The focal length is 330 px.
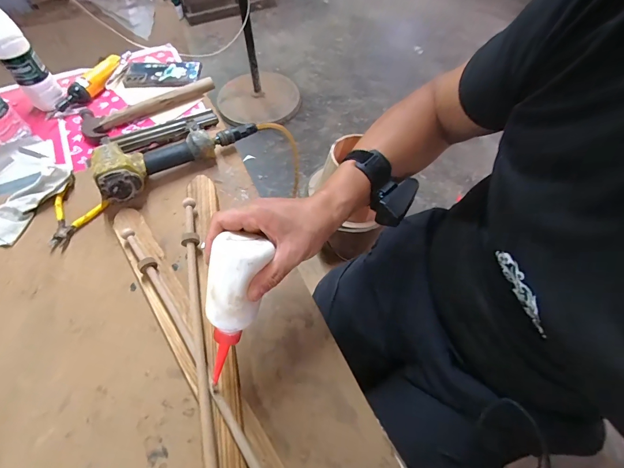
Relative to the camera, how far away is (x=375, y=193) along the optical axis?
401mm

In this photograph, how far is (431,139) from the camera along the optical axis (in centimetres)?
42.0

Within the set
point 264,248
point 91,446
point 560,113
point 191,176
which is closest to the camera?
point 560,113

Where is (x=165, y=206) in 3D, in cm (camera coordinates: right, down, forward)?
(-24.5, -4.7, 55.9)

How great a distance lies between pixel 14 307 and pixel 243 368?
337 millimetres

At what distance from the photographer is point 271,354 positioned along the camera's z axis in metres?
0.439

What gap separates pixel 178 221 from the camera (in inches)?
21.41

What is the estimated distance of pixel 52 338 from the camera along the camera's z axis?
0.450 m

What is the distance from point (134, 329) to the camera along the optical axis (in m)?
0.455

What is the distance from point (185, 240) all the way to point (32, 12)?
1.679 meters

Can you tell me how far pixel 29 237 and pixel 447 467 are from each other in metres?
0.675

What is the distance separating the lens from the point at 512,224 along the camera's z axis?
1.004ft

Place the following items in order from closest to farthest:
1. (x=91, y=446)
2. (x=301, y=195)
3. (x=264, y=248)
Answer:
(x=264, y=248), (x=91, y=446), (x=301, y=195)

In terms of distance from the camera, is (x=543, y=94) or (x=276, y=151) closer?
(x=543, y=94)

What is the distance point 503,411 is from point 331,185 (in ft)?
1.124

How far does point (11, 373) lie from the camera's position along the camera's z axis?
16.56 inches

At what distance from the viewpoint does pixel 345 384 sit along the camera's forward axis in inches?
16.50

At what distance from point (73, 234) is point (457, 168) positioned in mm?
1232

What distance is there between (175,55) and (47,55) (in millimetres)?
1052

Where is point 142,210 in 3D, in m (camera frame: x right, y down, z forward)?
(-0.283, -0.040, 0.558)

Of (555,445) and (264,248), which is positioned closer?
(264,248)

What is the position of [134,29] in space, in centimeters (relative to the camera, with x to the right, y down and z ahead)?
(-83.1, -96.1, 156.8)

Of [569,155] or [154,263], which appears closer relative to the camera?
[569,155]
